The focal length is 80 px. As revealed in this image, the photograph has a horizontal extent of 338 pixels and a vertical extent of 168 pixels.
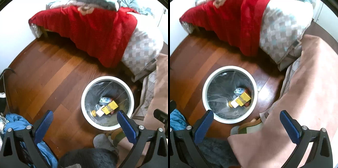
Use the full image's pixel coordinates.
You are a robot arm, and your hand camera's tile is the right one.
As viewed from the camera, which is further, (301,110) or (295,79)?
(295,79)

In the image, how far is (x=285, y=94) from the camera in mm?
263

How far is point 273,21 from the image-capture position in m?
0.288

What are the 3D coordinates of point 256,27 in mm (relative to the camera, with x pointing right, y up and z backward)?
(23, 307, -355)

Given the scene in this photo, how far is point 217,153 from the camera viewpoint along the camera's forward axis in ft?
0.660

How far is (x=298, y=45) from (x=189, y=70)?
0.998 meters

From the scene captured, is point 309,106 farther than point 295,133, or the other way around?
point 309,106

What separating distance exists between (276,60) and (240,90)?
0.292 m

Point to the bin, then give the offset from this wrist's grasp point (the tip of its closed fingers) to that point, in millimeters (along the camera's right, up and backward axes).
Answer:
(230, 68), offset (-96, 114, -219)

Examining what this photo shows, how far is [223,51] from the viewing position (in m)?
0.719

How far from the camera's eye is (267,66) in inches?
26.04

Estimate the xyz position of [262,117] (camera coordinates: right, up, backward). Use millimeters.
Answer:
(42, -155, -349)

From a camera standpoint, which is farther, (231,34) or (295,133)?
(231,34)

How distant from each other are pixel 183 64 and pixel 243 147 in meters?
1.108

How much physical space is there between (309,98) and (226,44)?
2.830ft

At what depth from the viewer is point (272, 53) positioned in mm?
433

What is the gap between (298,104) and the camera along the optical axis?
0.516 ft

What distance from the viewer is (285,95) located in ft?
0.837
